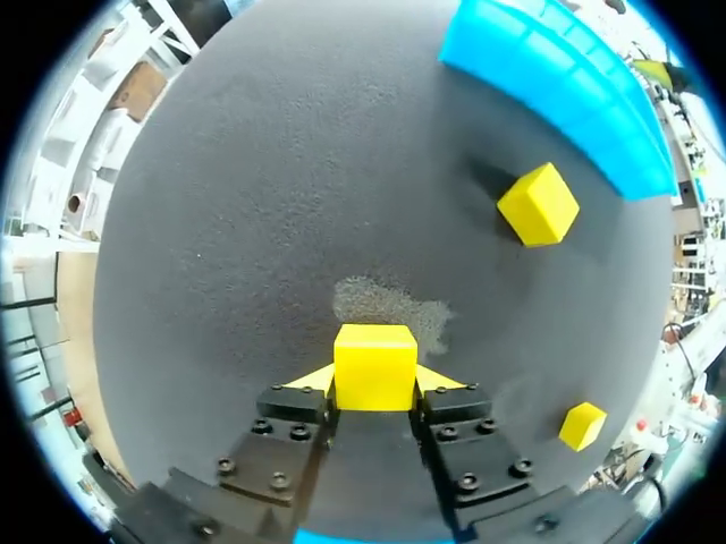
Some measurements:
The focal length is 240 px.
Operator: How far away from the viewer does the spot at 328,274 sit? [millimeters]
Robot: 113 millimeters.
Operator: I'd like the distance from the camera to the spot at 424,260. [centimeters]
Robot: 11.6 centimeters.
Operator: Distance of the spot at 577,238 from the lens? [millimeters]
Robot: 122 millimeters.
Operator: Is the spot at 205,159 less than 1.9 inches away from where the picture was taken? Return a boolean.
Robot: False
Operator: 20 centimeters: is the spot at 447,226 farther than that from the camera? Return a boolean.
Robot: False
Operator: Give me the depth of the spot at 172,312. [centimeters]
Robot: 10.8 centimeters.
